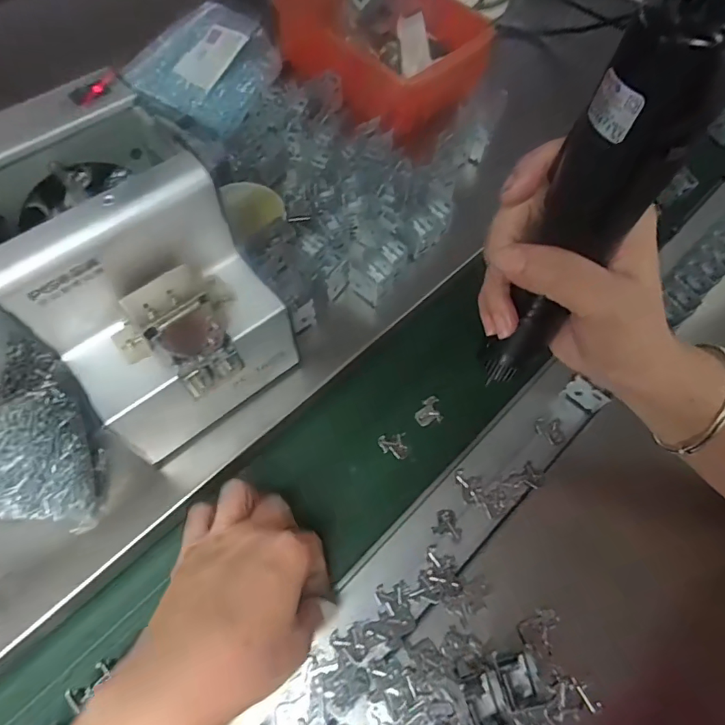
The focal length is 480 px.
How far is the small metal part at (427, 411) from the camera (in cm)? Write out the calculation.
Edges: (414, 419), (440, 411)
Real span ~ 2.1 cm
Span in the image = sqrt((440 - 414)**2 + (419 - 411)**2) = 27 px
Distance from the camera = focal length * real span / span in the image = 480 * 2.1 / 27 = 37.3 cm
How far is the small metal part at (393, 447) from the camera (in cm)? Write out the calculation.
Edges: (379, 447), (408, 447)
Real span ~ 2.3 cm
Span in the image = 408 - 379 = 29 px
Distance from the camera = focal length * real span / span in the image = 480 * 2.3 / 29 = 38.1 cm
